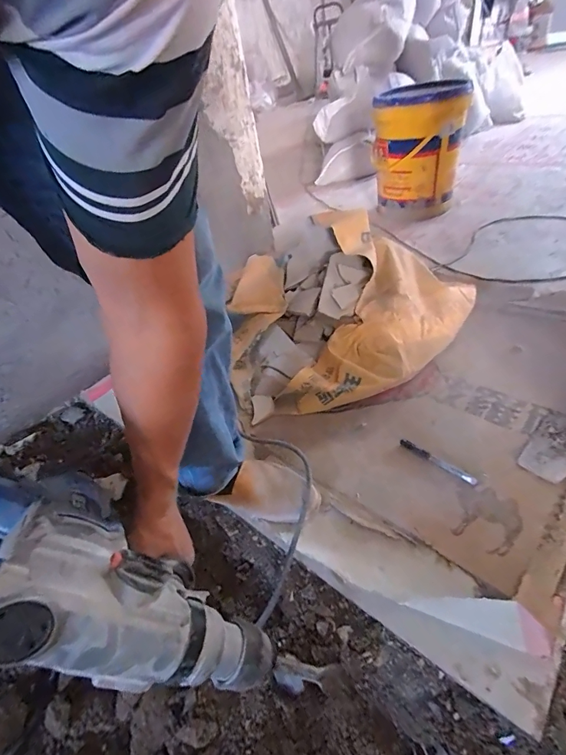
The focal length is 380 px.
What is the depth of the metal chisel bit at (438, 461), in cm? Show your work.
Edges: (400, 441), (477, 484)
Physical size ≈ 14.3 cm
Size in pixels = √((477 - 400)² + (484 - 441)²) = 88 px
Depth = focal length · physical size / size in pixels = 380 · 14.3 / 88 = 61.8 cm
